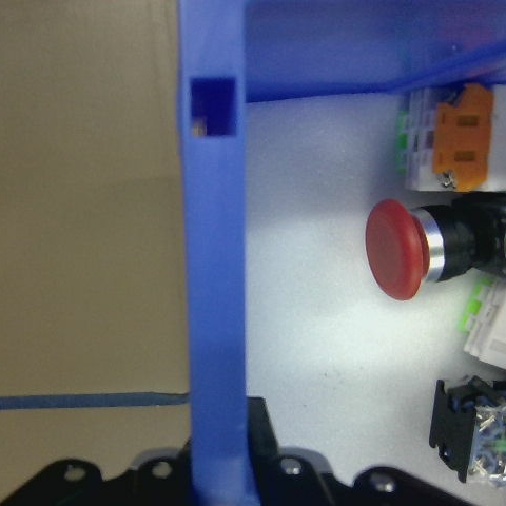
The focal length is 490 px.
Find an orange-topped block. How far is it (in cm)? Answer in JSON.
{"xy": [463, 137], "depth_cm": 22.1}
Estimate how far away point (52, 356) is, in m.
0.327
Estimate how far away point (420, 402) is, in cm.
28.8
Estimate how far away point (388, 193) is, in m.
0.263
